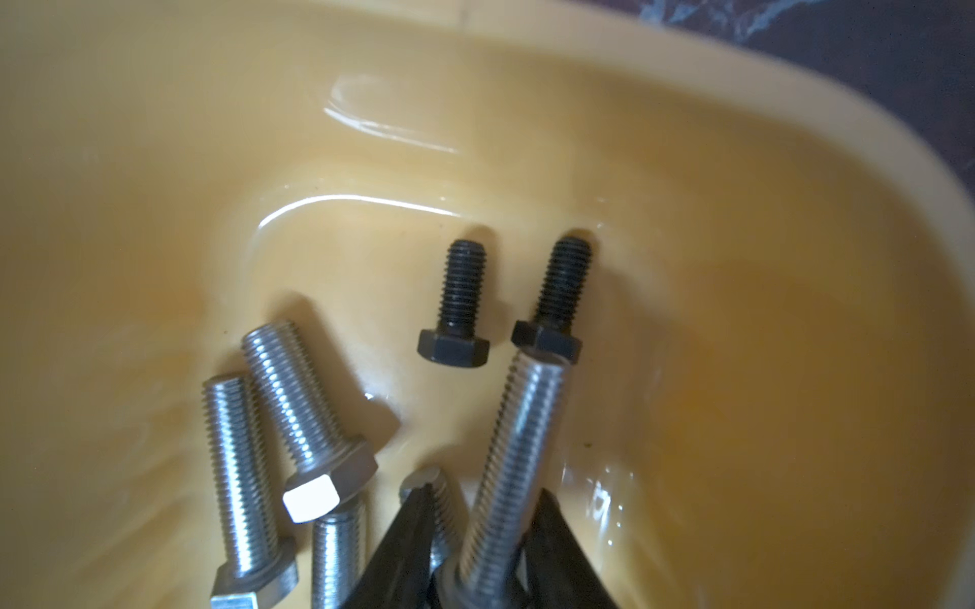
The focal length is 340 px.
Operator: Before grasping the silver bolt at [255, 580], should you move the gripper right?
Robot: no
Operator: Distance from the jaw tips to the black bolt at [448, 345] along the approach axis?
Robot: 1.5 cm
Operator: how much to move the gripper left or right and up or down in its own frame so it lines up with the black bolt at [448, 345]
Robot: left 0.8 cm / up 3.8 cm
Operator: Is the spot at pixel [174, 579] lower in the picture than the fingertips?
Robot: yes
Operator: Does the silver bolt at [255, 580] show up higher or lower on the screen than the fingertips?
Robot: lower
